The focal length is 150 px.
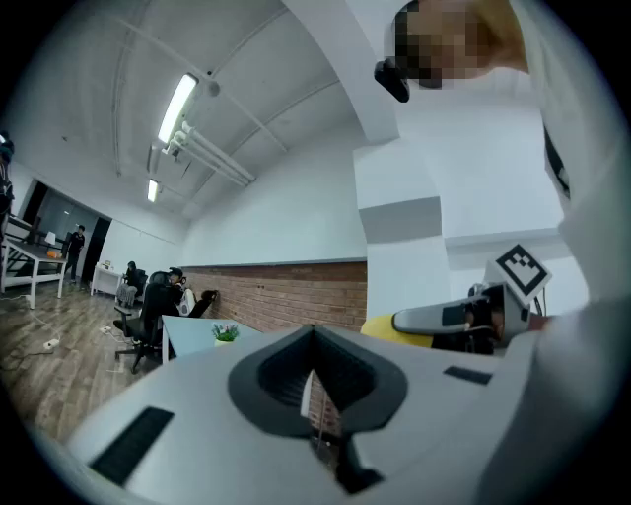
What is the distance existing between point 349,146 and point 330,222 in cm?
85.7

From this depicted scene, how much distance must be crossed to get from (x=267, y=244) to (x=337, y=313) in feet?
2.963

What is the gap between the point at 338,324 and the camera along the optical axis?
0.959 metres

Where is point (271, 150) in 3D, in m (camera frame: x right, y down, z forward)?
(-0.643, -1.515, 1.931)

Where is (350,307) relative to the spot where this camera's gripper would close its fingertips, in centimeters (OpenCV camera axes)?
(23.5, 32.6, 85.0)

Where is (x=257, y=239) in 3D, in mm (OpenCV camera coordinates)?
(-609, -132, 1532)

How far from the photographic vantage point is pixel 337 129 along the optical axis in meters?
1.464

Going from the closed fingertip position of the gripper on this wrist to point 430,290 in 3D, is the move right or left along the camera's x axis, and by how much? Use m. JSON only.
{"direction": "right", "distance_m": 0.542}

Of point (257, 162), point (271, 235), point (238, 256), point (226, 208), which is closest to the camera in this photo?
point (271, 235)

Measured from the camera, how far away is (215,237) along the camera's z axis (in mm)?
2287

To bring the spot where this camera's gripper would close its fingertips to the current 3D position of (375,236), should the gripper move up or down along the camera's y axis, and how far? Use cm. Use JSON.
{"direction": "up", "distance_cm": 14.0}

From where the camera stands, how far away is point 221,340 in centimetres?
69.8

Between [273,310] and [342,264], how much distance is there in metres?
0.769

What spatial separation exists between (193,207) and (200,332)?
13.590 feet

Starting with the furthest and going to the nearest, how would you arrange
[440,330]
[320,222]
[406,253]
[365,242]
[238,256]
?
1. [238,256]
2. [320,222]
3. [365,242]
4. [406,253]
5. [440,330]

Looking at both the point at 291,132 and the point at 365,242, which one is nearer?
the point at 365,242

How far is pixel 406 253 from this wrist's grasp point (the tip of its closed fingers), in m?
0.765

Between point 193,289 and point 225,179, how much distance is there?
7.939 feet

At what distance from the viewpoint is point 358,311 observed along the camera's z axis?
0.923m

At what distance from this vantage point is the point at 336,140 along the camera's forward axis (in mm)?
1394

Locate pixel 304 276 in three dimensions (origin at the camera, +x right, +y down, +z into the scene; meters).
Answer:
(-0.089, 0.213, 1.241)

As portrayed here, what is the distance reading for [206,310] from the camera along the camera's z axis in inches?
80.58

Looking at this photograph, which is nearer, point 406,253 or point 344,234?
point 406,253

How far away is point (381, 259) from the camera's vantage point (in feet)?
2.533

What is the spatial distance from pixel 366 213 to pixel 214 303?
2.381 metres

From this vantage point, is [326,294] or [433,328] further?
[326,294]

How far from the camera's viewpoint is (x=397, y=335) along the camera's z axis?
0.491 ft
